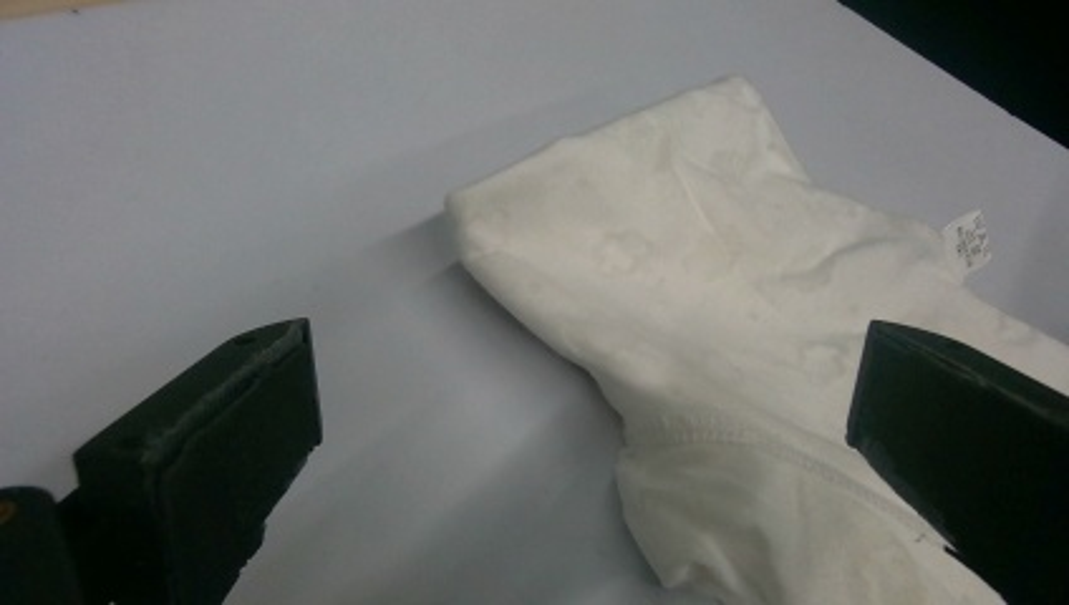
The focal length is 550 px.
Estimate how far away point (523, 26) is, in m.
0.236
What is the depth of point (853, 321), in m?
0.167
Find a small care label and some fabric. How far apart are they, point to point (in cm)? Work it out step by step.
Small care label: at (966, 243), depth ≈ 19.0 cm
Fabric: at (699, 273), depth ≈ 16.3 cm
Offset across the image ≈ 10.3 cm
Depth offset = 19.0 - 16.3 = 2.7 cm
Straight-line distance = √(offset across the image² + depth offset²) = √(10.3² + 2.7²) = 10.6 cm
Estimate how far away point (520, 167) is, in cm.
14.8
